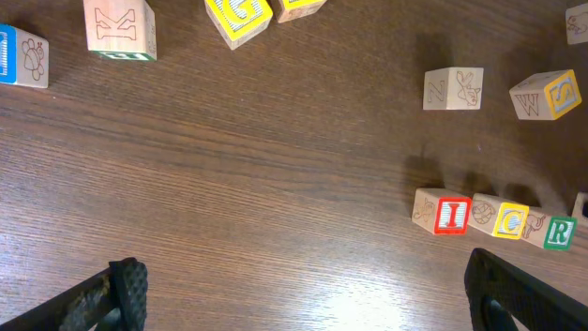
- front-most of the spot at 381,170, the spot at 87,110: The spot at 87,110.
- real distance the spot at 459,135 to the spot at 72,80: 29.3 centimetres.
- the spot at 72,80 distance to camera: 19.5 centimetres.
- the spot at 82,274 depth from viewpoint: 21.6 centimetres.
